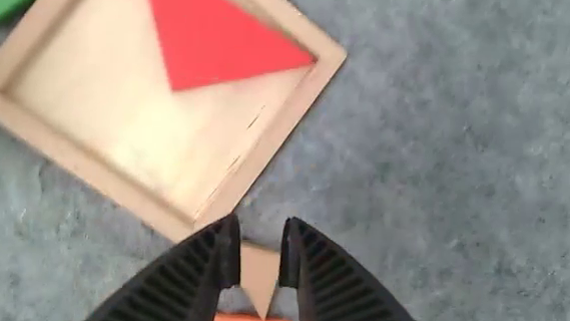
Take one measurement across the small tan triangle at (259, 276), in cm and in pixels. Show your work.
Real span ≈ 3.6 cm
Edges: (259, 247), (259, 316)
Apparent span = 316 - 247 = 69 px
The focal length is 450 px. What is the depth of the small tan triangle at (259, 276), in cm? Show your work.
Depth = focal length · real span / apparent span = 450 · 3.6 / 69 = 23.5 cm
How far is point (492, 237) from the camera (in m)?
0.25
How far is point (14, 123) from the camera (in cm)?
19.8
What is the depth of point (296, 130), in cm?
22.5
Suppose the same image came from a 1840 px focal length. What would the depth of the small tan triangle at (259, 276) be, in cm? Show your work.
Depth = focal length · real span / apparent span = 1840 · 3.6 / 69 = 96.0 cm
